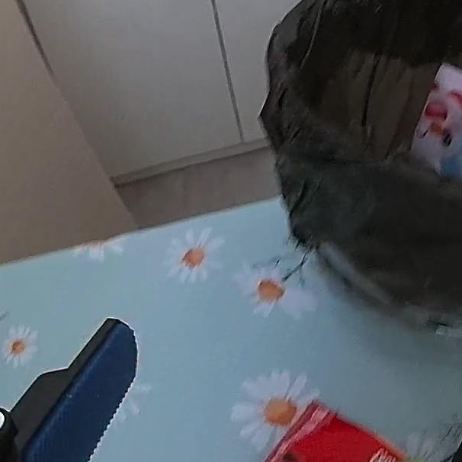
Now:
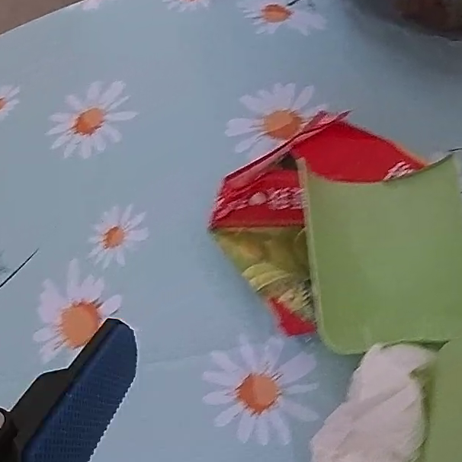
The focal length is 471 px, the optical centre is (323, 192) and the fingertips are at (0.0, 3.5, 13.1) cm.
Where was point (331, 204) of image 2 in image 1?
out of view
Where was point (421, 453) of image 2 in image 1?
out of view
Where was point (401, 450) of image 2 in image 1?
out of view
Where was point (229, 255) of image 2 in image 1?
out of view
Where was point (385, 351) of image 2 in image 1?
out of view
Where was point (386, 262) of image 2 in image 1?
out of view
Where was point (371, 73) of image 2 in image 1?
[356, 362]
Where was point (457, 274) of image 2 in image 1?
out of view
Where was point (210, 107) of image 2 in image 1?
[215, 389]
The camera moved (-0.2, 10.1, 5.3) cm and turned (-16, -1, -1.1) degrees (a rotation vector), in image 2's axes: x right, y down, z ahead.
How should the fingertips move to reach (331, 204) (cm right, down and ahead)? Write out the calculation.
Match in image 1: out of view, so can't triangulate
Estimated depth ~ 21.8 cm
Right of the camera = (x - centre x) * depth / focal length = (331 - 323) * 21.8 / 471 = 0.4 cm
Down from the camera = (y - centre y) * depth / focal length = (204 - 192) * 21.8 / 471 = 0.6 cm
From the fingertips = (right, down, depth) - fingertips = (0.4, 0.6, 21.8) - (0.0, 3.5, 13.1) = (0.4, -2.9, 8.7) cm
Between the fingers? no
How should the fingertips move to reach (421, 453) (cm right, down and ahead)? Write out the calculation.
Match in image 1: out of view, so can't triangulate
Estimated depth ~ 15.0 cm
Right of the camera ~ 3.6 cm
Down from the camera ~ 9.5 cm
From the fingertips = (right, down, depth) - fingertips = (3.6, 9.5, 15.0) - (0.0, 3.5, 13.1) = (3.6, 6.0, 1.9) cm
Between the fingers? no
